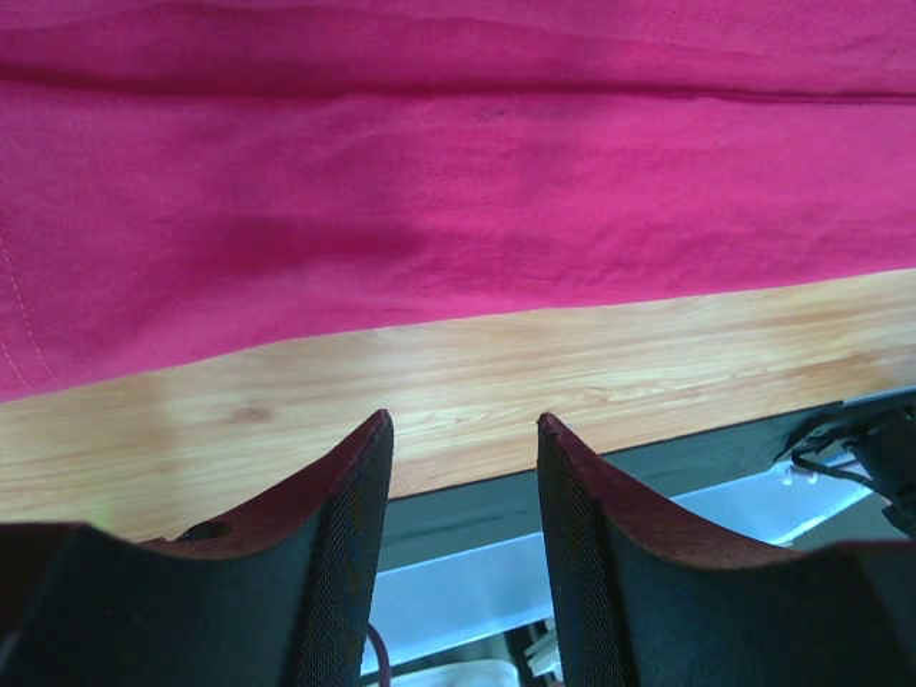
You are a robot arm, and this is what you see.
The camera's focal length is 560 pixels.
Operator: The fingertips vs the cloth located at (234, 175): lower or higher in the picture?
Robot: lower
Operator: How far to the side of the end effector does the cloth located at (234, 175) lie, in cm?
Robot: 5.8 centimetres left
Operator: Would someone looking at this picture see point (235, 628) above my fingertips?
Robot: no
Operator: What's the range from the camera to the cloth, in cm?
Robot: 13.9 centimetres
